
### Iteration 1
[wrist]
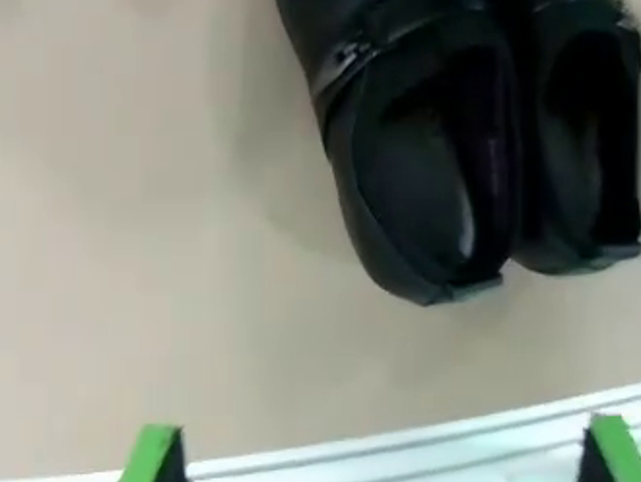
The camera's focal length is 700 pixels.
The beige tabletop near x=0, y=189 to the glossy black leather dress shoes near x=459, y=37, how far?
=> 238 mm.
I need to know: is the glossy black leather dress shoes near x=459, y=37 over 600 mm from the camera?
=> No.

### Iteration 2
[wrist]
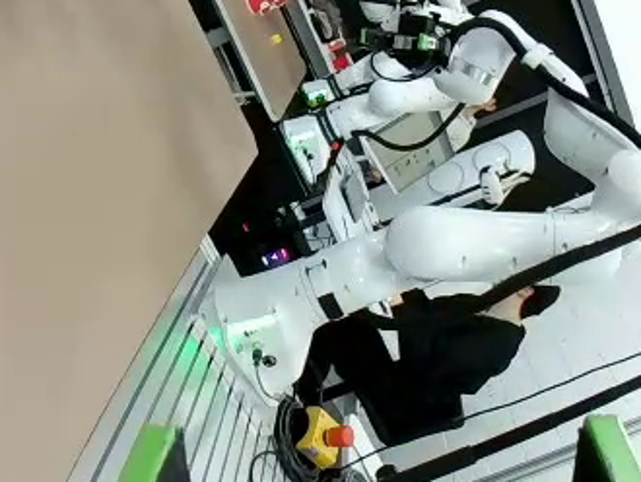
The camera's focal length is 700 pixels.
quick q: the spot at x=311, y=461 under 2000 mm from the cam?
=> Yes.
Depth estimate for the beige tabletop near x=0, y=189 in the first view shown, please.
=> 340 mm.
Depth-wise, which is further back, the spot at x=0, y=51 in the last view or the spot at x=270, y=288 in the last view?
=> The spot at x=270, y=288 in the last view.
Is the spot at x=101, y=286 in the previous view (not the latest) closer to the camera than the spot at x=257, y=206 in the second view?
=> Yes.
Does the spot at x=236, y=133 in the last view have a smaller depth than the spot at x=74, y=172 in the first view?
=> No.
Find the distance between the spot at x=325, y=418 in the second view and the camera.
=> 1170 mm.
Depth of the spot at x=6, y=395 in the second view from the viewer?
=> 386 mm.
